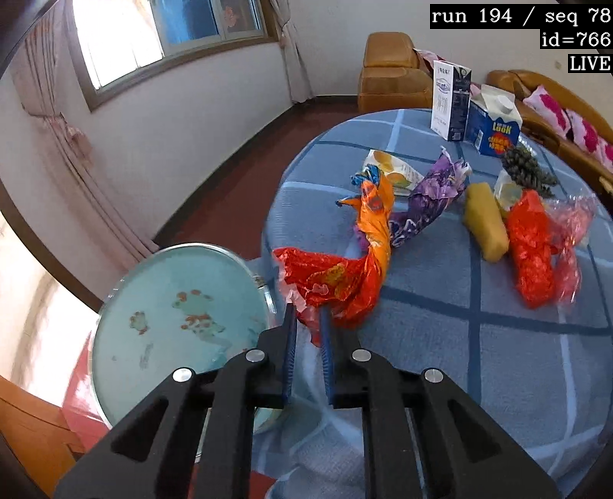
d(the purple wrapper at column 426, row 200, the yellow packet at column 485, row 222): 64 mm.
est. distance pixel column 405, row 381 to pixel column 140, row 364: 319 mm.
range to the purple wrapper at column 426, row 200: 161 mm.
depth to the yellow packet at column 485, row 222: 159 mm.
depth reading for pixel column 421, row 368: 117 mm.
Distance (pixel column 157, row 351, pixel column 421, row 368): 324 mm.
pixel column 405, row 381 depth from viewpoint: 65 mm.
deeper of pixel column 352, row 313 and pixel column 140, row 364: Pixel column 140, row 364.
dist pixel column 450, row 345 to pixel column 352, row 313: 73 mm.
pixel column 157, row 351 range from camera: 264 mm.
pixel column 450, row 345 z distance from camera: 124 mm.
